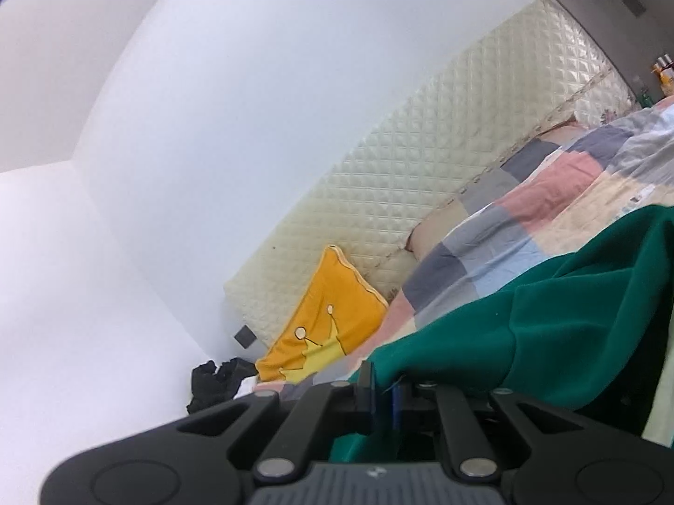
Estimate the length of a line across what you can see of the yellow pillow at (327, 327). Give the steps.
Physical size ≈ 43.1 cm
Edge pixels: (294, 383), (360, 274)
Size in pixels = √((360 − 294)² + (383 − 274)²) = 127 px
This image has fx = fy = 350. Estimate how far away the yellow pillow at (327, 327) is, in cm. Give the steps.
Depth = focal length × physical size ÷ size in pixels = 350 × 43.1 ÷ 127 = 118.8 cm
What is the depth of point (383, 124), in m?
1.09
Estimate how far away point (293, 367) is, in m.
1.18
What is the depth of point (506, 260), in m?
0.71
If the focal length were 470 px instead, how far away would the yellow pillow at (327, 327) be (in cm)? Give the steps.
Depth = focal length × physical size ÷ size in pixels = 470 × 43.1 ÷ 127 = 159.5 cm
